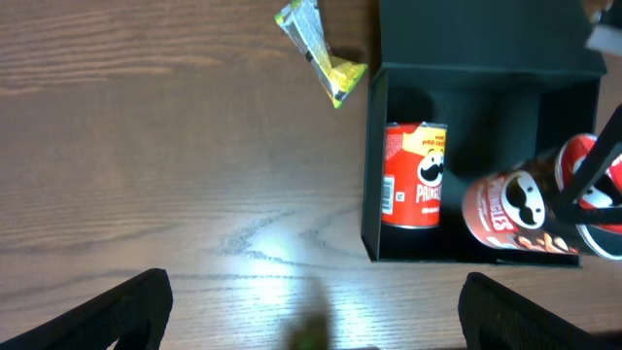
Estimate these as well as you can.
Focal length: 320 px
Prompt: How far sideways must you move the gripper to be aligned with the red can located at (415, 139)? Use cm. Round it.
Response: Best guess: 10 centimeters right.

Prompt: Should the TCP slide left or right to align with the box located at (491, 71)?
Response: Right, that's it.

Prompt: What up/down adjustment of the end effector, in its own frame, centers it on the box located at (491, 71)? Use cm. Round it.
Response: It's 3 centimeters up in the gripper's frame.

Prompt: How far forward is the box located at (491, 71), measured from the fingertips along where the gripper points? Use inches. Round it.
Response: 9 inches more.

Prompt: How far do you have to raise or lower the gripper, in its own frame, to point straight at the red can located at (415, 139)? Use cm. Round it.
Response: It's 3 centimeters down in the gripper's frame.

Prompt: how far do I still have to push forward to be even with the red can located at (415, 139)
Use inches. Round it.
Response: 8 inches more.

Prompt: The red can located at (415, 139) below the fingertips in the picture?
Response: No.

